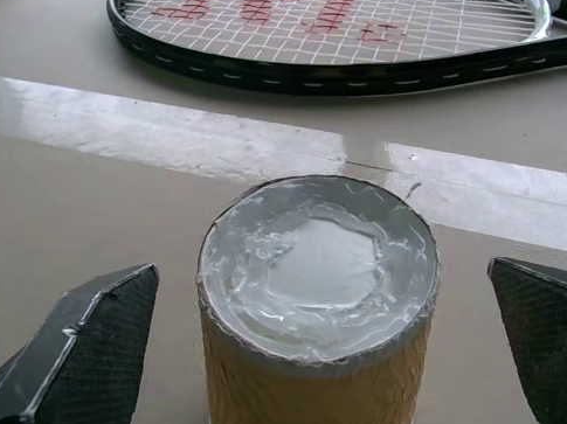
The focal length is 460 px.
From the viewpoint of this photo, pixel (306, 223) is 101 millimeters away.
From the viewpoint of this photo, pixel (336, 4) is 343 millimeters away.
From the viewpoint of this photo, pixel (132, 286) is 86 millimeters away.
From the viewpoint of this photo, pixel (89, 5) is 375 millimeters away.
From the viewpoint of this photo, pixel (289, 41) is 306 millimeters away.
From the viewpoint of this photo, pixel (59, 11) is 371 millimeters away.
